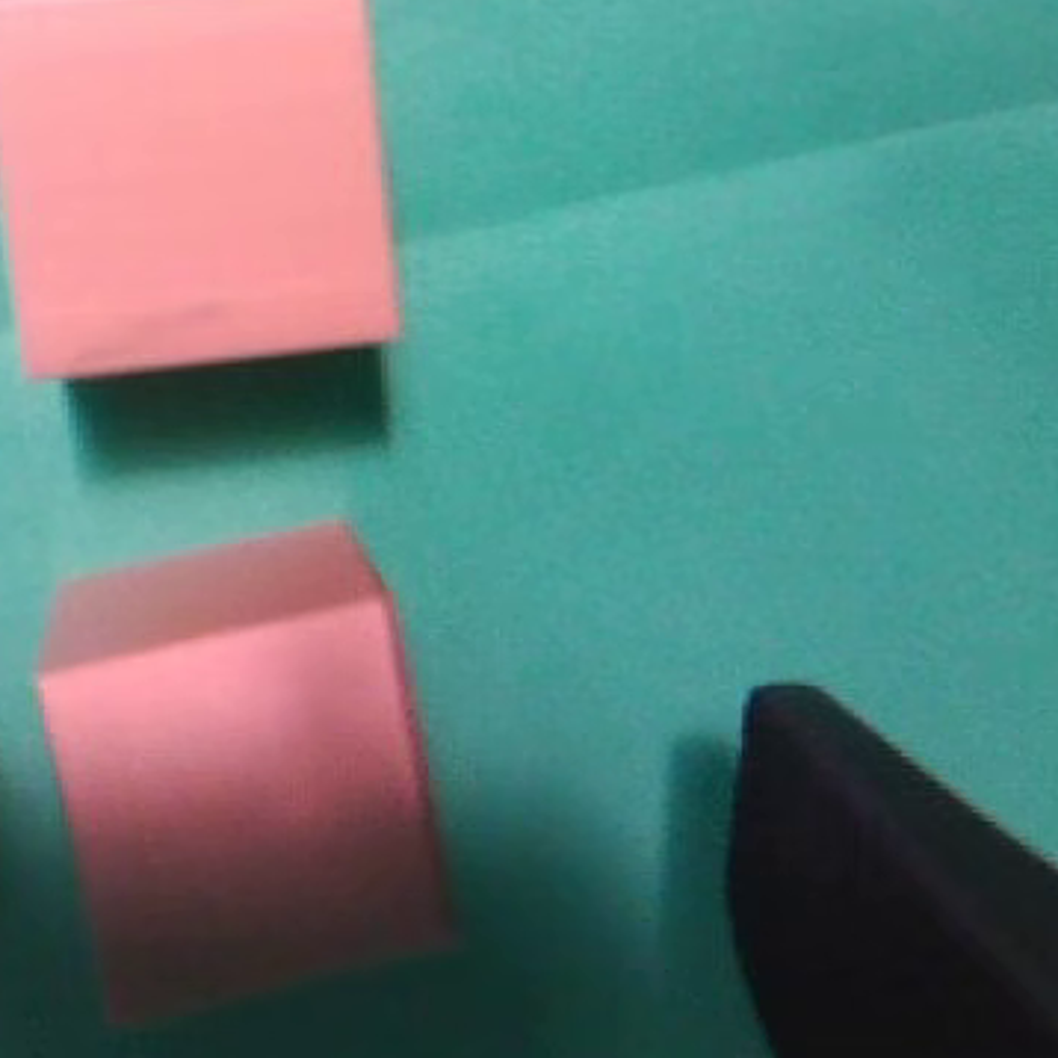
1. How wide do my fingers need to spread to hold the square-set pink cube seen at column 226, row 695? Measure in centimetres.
2.8 cm
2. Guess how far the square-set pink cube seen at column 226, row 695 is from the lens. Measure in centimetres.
11.7 cm
